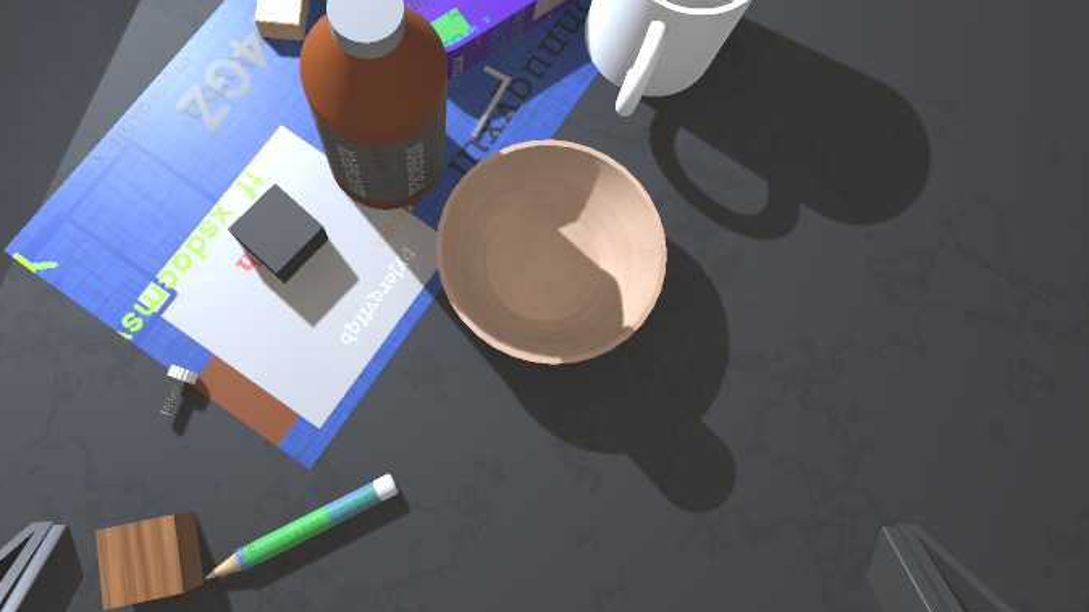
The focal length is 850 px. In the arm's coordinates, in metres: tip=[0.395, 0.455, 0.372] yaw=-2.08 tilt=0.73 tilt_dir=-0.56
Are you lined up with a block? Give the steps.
Block: pixel (149, 559)
Spot straight below the gripper: (446, 496)
Error right in the image ≈ -0.137 m
Error up in the image ≈ -0.029 m
Image right, in the arm's axes = (cos(yaw), sin(yaw)) = (cos(-2.08), sin(-2.08)) = (-0.487, -0.873)
Image up, in the arm's axes = (-sin(yaw), cos(yaw)) = (0.873, -0.487)
Move = error right * image right + error up * image up = -0.137 * (-0.487, -0.873) + (-0.029) * (0.873, -0.487) = (0.041, 0.134) m
Target = tip + move = (0.395, 0.455) + (0.041, 0.134) = (0.436, 0.589) m
Distance to move = sqrt(0.041^2 + 0.134^2) = 0.140 m
Lined up (within 0.02 m)? 0.140 >= 0.02, so no
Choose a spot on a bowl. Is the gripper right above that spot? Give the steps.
Bowl: pixel (551, 251)
Spot straight below the gripper: (446, 496)
Error right in the image ≈ 0.055 m
Error up in the image ≈ 0.133 m
Image right, in the arm's axes = (cos(yaw), sin(yaw)) = (cos(-2.08), sin(-2.08)) = (-0.487, -0.873)
Image up, in the arm's axes = (-sin(yaw), cos(yaw)) = (0.873, -0.487)
Move = error right * image right + error up * image up = 0.055 * (-0.487, -0.873) + 0.133 * (0.873, -0.487) = (0.089, -0.113) m
Target = tip + move = (0.395, 0.455) + (0.089, -0.113) = (0.484, 0.342) m
Distance to move = sqrt(0.089^2 + (-0.113)^2) = 0.144 m
Lined up (within 0.02 m)? 0.144 >= 0.02, so no
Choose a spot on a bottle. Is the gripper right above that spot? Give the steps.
Bottle: pixel (377, 92)
Spot straight below the gripper: (446, 496)
Error right in the image ≈ -0.034 m
Error up in the image ≈ 0.166 m
Image right, in the arm's axes = (cos(yaw), sin(yaw)) = (cos(-2.08), sin(-2.08)) = (-0.487, -0.873)
Image up, in the arm's axes = (-sin(yaw), cos(yaw)) = (0.873, -0.487)
Move = error right * image right + error up * image up = -0.034 * (-0.487, -0.873) + 0.166 * (0.873, -0.487) = (0.161, -0.051) m
Target = tip + move = (0.395, 0.455) + (0.161, -0.051) = (0.556, 0.404) m
Distance to move = sqrt(0.161^2 + (-0.051)^2) = 0.169 m
Lined up (within 0.02 m)? 0.169 >= 0.02, so no
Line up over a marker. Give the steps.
Marker: pixel (307, 527)
Spot straight below the gripper: (446, 496)
Error right in the image ≈ -0.069 m
Error up in the image ≈ -0.016 m
Image right, in the arm's axes = (cos(yaw), sin(yaw)) = (cos(-2.08), sin(-2.08)) = (-0.487, -0.873)
Image up, in the arm's axes = (-sin(yaw), cos(yaw)) = (0.873, -0.487)
Move = error right * image right + error up * image up = -0.069 * (-0.487, -0.873) + (-0.016) * (0.873, -0.487) = (0.020, 0.068) m
Target = tip + move = (0.395, 0.455) + (0.020, 0.068) = (0.415, 0.523) m
Distance to move = sqrt(0.020^2 + 0.068^2) = 0.071 m
Lined up already (within 0.02 m)? 0.071 >= 0.02, so no
